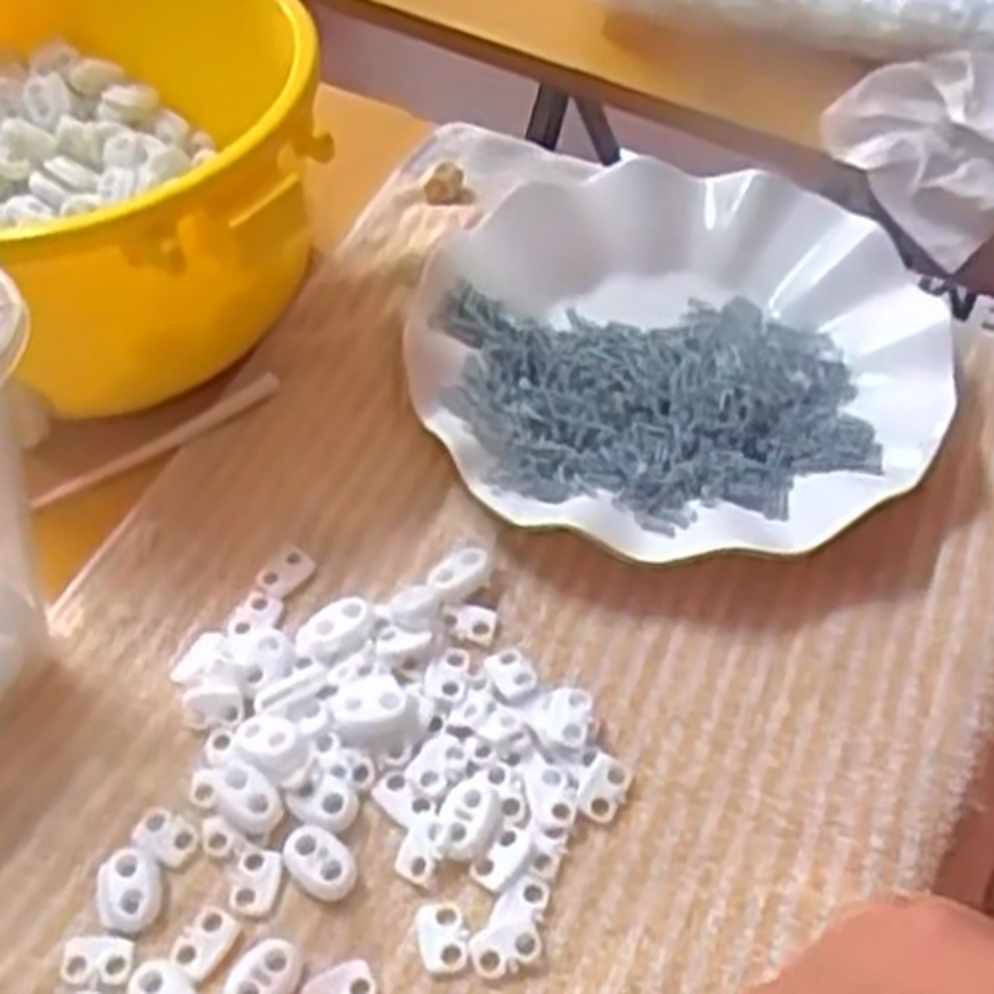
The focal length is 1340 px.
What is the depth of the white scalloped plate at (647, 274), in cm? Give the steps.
Edge pixels: (403, 357), (953, 357)
Physical size ≈ 19.6 cm
Apparent size = 953 - 403 = 550 px
Distance = focal length · physical size / apparent size = 1340 · 19.6 / 550 = 47.8 cm
